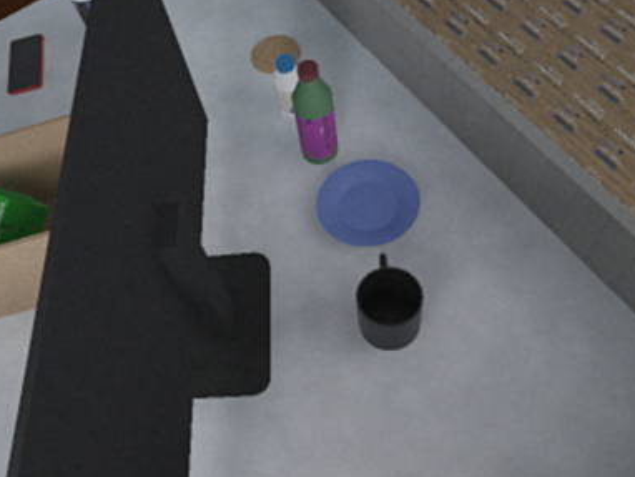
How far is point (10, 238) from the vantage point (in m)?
0.919

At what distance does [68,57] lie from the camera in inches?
48.26

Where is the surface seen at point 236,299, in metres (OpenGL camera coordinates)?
(-0.117, -0.089, -0.923)

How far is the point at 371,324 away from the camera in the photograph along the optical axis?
81.1 cm

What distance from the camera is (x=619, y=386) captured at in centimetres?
82.3

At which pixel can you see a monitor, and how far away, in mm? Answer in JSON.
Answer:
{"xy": [132, 276], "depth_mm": 598}

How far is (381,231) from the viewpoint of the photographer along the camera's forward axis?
3.136ft

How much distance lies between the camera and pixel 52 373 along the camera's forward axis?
16.85 inches

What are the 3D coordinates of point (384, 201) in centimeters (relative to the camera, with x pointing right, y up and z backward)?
(10.1, 5.5, -98.6)

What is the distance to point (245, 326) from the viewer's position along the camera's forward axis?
90.1 centimetres

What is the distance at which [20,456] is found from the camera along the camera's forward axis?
1.243ft
